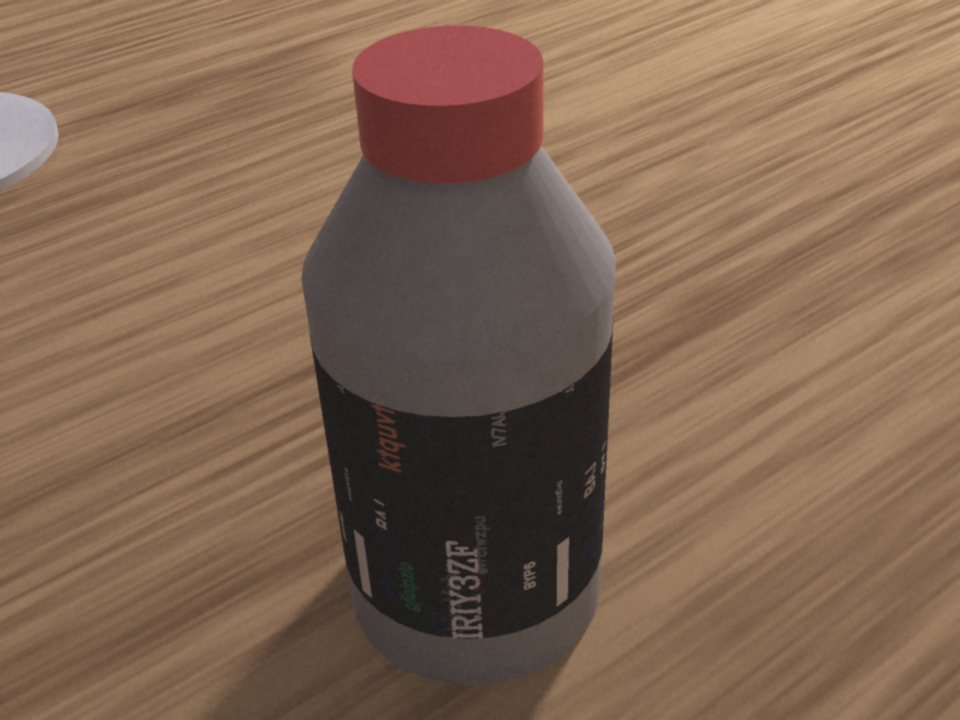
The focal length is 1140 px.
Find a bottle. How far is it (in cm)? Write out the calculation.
Location: (463, 363)
Endpoints: (312, 349), (611, 360)
Apparent span = √((611 − 312)² + (360 − 349)²) = 299 px
Physical span ≈ 5.2 cm
Depth = focal length × physical span ÷ apparent span = 1140 × 5.2 ÷ 299 = 19.8 cm
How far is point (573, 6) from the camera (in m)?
0.517
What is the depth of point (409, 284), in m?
0.181
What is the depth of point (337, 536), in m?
0.267
